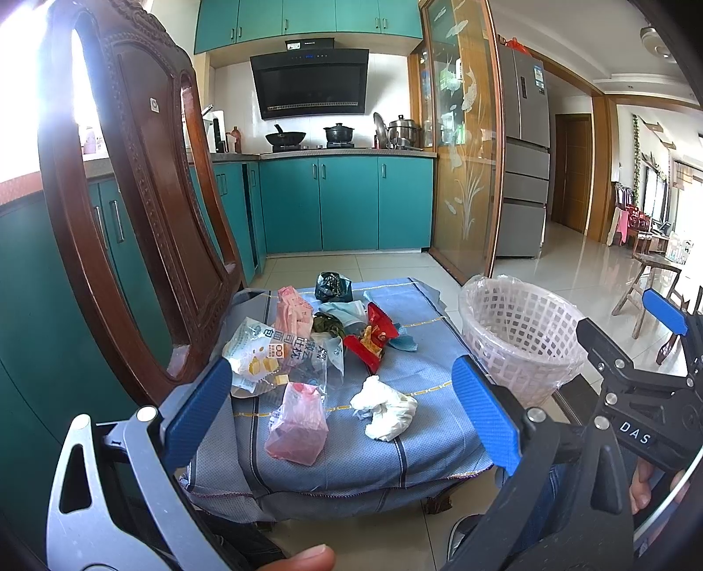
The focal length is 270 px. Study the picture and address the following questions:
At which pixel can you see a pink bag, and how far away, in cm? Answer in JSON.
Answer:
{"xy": [299, 426], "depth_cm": 23.8}

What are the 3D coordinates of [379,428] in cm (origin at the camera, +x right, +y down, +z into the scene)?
(4.3, 16.2, 26.8)

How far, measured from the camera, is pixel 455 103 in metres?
1.348

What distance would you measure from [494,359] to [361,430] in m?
0.223

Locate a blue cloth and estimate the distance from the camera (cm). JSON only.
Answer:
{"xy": [421, 444], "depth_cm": 25.9}

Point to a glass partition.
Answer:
(465, 154)

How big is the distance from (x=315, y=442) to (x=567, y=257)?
3055mm

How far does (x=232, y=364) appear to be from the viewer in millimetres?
300

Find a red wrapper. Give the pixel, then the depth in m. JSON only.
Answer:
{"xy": [371, 338], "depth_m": 0.387}

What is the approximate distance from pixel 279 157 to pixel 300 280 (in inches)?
35.18

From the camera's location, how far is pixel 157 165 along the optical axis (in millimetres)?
275

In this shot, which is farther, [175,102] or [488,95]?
[488,95]

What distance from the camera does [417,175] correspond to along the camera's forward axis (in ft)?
6.048

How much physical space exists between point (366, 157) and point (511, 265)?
1.449m

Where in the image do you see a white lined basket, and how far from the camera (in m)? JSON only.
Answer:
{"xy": [522, 338], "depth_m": 0.505}

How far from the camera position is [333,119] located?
6.734ft

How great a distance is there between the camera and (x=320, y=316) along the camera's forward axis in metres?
0.398

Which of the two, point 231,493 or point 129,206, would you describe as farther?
point 129,206

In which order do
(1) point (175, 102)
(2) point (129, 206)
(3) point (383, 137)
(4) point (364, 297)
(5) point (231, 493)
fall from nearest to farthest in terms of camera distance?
(5) point (231, 493), (2) point (129, 206), (1) point (175, 102), (4) point (364, 297), (3) point (383, 137)

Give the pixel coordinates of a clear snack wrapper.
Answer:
(273,352)

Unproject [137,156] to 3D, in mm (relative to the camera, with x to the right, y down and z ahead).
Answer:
(-239, -149, 224)

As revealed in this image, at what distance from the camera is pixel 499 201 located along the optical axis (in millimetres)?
1099

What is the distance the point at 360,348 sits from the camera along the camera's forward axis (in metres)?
0.367
